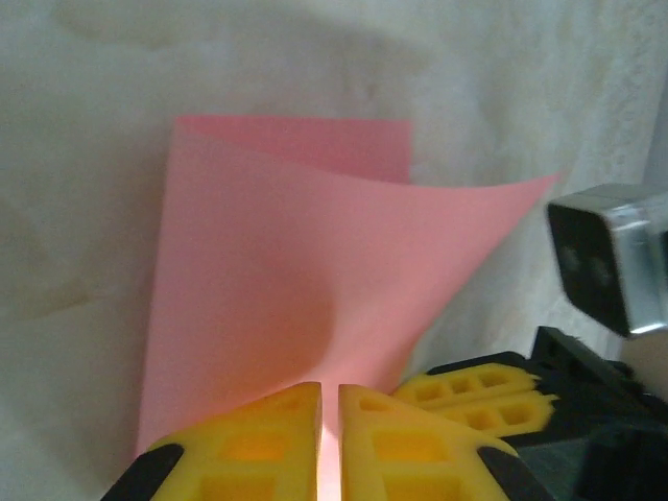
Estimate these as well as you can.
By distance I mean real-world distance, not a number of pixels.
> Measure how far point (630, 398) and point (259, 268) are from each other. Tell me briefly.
Estimated: 12.5 cm.
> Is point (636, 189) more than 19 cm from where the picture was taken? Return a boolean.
false
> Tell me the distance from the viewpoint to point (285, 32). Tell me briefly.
Close to 9.1 cm.
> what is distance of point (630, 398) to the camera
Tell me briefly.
That's 13.0 cm.
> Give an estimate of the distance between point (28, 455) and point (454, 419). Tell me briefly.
About 11.4 cm, straight-line.
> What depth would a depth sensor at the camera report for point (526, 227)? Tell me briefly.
It's 22.8 cm away.
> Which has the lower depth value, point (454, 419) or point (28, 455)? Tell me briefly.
Point (28, 455) is closest.
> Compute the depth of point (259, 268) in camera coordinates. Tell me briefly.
9.8 cm or so.
